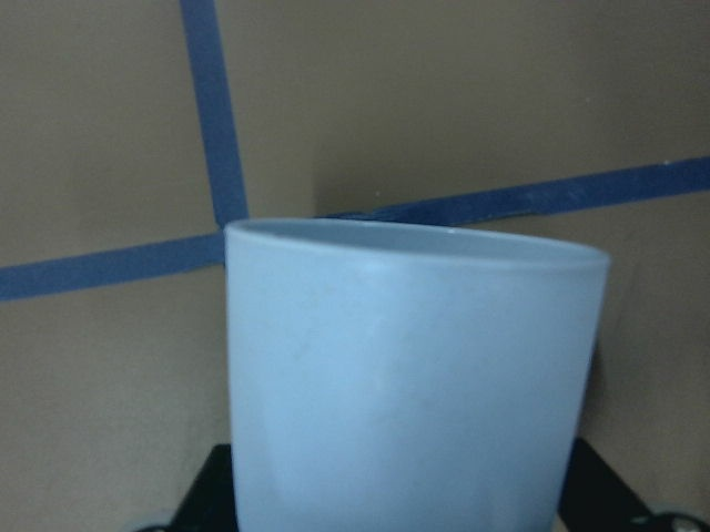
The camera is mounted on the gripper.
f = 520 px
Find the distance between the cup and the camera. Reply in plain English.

In camera coordinates, the cup has a depth of 92 millimetres.

